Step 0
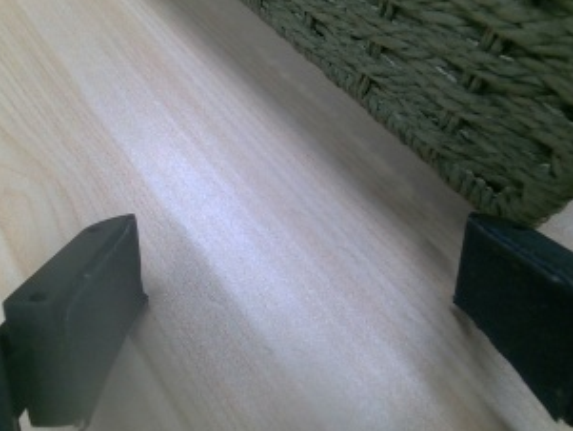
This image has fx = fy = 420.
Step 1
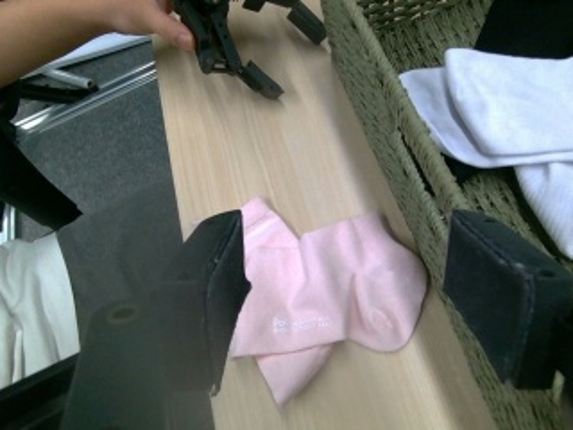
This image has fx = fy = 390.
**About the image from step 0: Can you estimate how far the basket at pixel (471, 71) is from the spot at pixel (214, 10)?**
10.8 centimetres

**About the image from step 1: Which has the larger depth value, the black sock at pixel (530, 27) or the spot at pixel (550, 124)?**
the black sock at pixel (530, 27)

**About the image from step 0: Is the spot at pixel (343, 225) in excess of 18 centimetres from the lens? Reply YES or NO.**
NO

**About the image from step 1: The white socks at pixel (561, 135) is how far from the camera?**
24.3 centimetres

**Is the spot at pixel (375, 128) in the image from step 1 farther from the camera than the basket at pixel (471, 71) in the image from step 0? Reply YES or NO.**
YES

